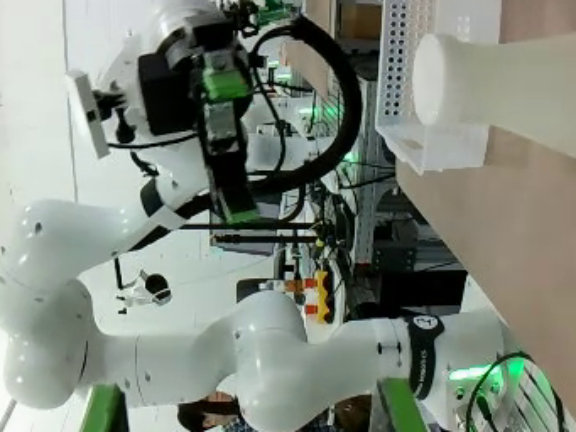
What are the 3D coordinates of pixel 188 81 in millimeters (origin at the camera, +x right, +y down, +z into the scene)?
(-76, -104, 460)

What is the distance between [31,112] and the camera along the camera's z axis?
430.2 centimetres

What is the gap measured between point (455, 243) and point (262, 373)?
0.296 metres

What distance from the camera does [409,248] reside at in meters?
2.046

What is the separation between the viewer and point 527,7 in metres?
0.527

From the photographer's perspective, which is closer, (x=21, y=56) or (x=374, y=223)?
(x=374, y=223)

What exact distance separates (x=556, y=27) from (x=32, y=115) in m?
4.439

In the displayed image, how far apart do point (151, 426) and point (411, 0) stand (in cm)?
280.7

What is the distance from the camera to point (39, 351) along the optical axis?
0.744 meters

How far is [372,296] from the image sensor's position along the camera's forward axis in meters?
2.402

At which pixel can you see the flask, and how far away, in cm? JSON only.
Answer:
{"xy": [537, 98], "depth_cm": 30.1}

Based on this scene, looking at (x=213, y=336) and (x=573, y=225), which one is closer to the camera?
(x=573, y=225)

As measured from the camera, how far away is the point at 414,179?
0.888m

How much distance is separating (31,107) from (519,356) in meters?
4.281

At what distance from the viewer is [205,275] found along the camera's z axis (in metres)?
4.569

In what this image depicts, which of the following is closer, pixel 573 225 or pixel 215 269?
pixel 573 225

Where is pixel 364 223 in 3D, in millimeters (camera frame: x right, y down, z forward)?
(242, 23, 1928)

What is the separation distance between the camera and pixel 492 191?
0.625 meters
